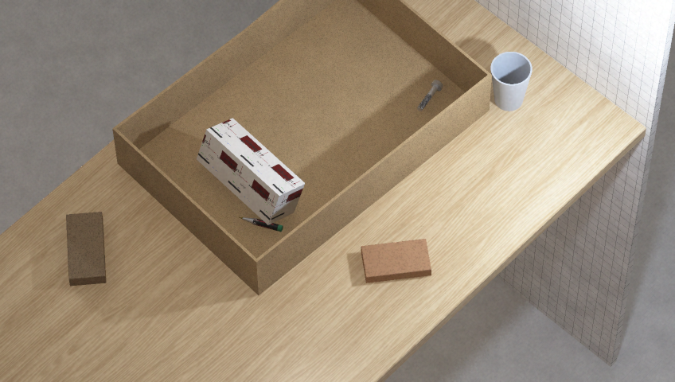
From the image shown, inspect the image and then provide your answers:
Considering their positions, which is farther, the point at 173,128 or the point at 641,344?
the point at 641,344

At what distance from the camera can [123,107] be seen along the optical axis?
6.205 metres

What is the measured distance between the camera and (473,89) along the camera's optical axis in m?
4.932

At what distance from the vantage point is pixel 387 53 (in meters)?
5.121

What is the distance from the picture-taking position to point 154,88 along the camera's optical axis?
6.232 metres

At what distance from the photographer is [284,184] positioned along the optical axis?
485.9cm

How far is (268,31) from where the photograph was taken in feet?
16.648

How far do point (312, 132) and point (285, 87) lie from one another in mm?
117

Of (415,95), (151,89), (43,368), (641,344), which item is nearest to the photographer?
(43,368)

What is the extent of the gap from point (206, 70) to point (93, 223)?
37.1 centimetres

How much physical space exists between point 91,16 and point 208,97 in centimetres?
134.6

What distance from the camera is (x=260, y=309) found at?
4.819 m

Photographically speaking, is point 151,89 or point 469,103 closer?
point 469,103

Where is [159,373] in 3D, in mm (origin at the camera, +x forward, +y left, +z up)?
(4748, 322, -331)

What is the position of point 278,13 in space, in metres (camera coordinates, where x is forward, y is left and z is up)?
(5.059, 0.113, 0.342)

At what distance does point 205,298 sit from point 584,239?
40.46 inches

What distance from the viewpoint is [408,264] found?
15.885 feet
